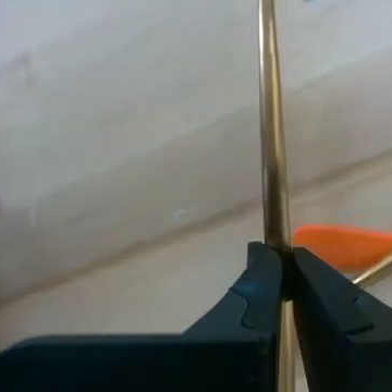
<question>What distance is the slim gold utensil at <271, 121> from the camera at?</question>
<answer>0.114m.</answer>
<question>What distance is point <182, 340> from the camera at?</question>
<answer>0.035m.</answer>
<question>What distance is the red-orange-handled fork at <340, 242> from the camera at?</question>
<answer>0.115m.</answer>
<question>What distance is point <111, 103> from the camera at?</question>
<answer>0.124m.</answer>
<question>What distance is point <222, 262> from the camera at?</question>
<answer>0.129m.</answer>
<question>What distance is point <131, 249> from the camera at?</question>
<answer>0.135m.</answer>
